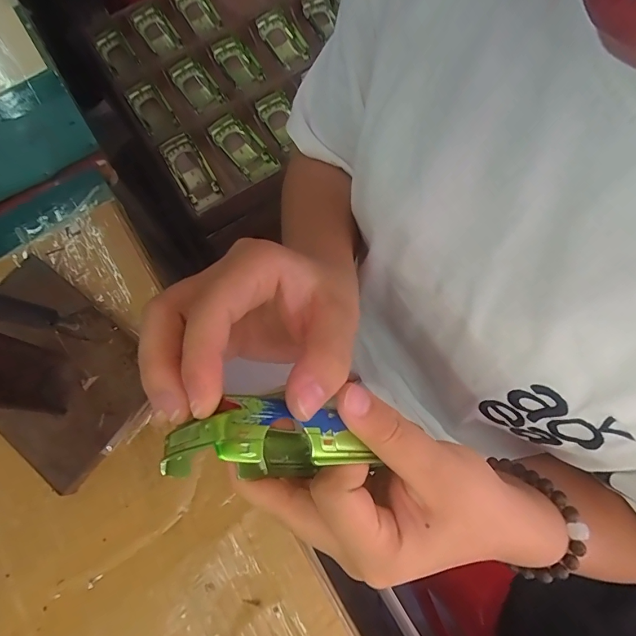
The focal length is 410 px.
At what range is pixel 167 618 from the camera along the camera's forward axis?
0.24 metres

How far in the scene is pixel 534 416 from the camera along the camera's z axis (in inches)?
8.79

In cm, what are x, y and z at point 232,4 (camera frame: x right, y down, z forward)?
(-15.2, -56.0, 72.4)

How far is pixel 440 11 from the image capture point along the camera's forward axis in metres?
0.20

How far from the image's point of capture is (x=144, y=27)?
735mm

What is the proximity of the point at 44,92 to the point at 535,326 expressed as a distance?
450 millimetres

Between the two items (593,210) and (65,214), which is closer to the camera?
(593,210)

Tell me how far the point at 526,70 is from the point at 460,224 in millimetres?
73

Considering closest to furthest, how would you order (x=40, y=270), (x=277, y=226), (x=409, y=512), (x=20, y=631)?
(x=409, y=512)
(x=20, y=631)
(x=40, y=270)
(x=277, y=226)

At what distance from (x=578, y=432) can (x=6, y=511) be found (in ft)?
1.14

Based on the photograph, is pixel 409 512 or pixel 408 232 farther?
pixel 408 232

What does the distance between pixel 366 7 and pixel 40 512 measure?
37.2cm

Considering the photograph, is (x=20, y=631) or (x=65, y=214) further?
(x=65, y=214)

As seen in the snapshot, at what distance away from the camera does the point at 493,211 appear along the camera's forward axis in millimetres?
207

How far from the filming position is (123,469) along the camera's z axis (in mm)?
266

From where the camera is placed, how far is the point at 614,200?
0.17m

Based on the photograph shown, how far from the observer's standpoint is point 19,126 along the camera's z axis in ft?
1.20

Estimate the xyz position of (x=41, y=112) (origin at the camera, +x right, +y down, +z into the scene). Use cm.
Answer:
(-25.3, -18.8, 37.1)

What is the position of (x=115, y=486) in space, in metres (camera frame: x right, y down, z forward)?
(-0.132, 0.110, 0.264)

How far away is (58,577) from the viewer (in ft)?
0.81

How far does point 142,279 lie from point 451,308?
0.23 metres

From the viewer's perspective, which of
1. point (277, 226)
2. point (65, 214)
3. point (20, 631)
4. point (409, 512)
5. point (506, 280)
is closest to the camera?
point (409, 512)
